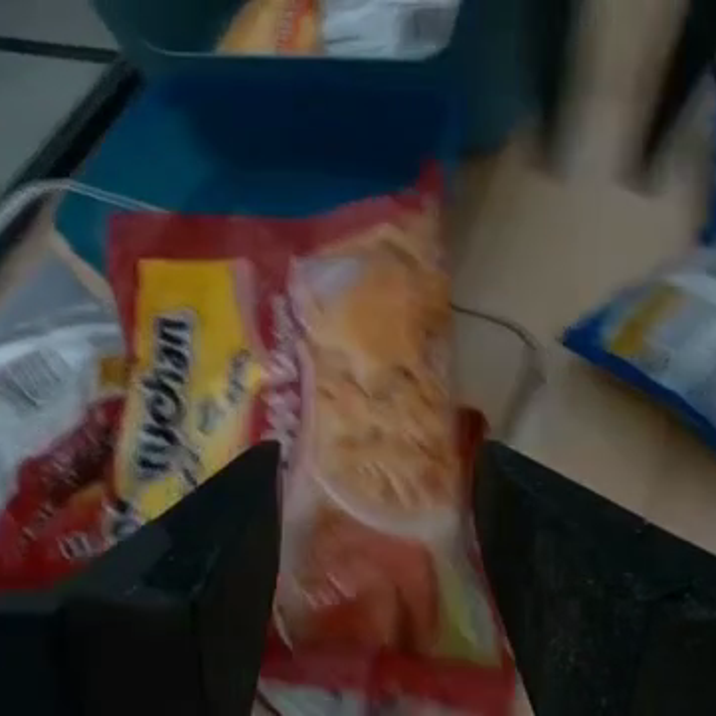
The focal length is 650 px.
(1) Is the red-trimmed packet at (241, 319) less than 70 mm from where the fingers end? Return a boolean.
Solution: False
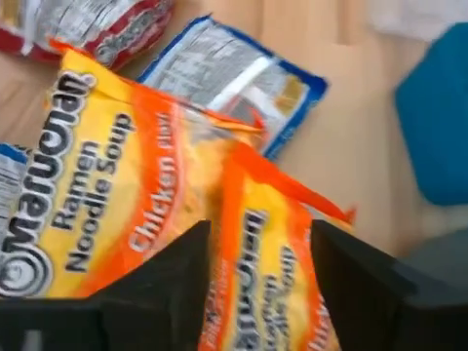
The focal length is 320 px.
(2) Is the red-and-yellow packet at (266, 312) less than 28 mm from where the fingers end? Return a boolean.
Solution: False
